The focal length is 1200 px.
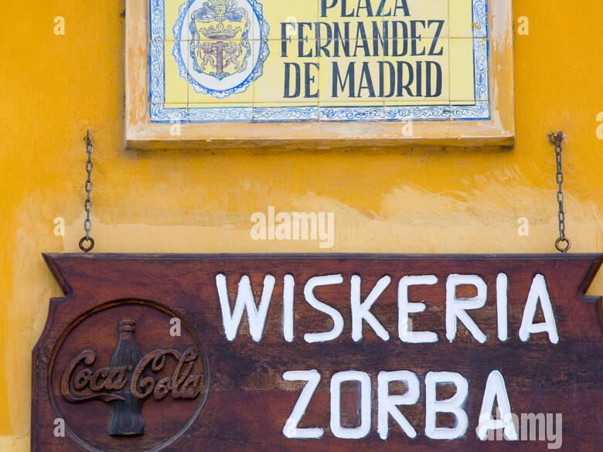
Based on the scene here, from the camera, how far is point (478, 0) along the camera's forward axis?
4778mm

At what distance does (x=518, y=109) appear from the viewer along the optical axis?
477 centimetres

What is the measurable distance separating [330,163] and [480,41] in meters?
0.76

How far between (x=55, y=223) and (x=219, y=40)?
97 centimetres

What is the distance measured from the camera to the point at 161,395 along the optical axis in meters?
4.44

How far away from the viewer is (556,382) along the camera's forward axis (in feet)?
14.6

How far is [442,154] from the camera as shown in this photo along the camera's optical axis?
4734 mm

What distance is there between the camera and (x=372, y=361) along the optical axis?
448 cm

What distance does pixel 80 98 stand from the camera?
189 inches

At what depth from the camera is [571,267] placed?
451cm

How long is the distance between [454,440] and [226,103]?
157 centimetres

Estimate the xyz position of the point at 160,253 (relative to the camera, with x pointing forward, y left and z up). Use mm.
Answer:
(4620, 544, -104)

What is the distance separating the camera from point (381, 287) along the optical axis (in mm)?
4529

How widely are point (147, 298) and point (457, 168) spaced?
1.31 meters

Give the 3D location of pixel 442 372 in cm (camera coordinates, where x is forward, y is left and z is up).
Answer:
(446, -53, -54)

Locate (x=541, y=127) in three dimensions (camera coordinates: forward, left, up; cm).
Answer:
(476, -95, 39)

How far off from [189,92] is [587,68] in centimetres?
158

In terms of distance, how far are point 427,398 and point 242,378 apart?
694 mm
